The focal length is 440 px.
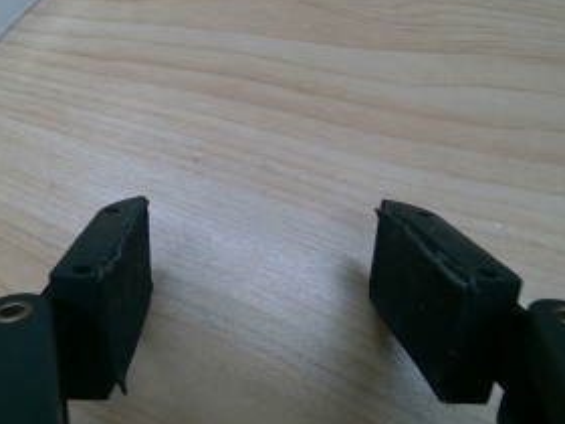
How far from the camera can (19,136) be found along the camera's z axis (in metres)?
0.12

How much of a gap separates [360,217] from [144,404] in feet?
0.24

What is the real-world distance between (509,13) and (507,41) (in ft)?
0.05

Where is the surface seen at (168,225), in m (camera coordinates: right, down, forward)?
(-0.031, 0.004, 0.115)

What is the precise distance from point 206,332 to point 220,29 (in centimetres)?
10.7

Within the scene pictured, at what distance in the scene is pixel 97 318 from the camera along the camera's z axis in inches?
2.50

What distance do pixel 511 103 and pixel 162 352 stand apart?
0.13m

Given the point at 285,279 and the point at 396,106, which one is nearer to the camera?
the point at 285,279

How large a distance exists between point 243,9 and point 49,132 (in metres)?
0.08

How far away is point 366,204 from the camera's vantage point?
0.410 ft

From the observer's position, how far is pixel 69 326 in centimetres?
6.4

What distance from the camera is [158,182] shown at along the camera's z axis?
0.396ft

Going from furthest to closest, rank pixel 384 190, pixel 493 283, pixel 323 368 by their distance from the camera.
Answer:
pixel 384 190 → pixel 323 368 → pixel 493 283

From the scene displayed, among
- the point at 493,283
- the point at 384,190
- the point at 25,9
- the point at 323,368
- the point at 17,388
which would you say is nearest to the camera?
the point at 17,388

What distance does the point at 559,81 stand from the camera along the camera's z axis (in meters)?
0.16

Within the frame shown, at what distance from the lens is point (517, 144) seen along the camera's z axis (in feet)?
0.47

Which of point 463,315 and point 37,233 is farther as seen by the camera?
point 37,233

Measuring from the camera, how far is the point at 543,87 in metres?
0.15

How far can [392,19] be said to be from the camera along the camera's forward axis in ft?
0.54

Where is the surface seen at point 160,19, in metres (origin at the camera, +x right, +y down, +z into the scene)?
(-0.044, -0.069, 0.154)

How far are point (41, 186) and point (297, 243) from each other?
0.07m

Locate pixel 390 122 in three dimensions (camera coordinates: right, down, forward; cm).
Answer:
(3.3, -2.8, 14.1)

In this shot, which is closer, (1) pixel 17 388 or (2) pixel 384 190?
(1) pixel 17 388
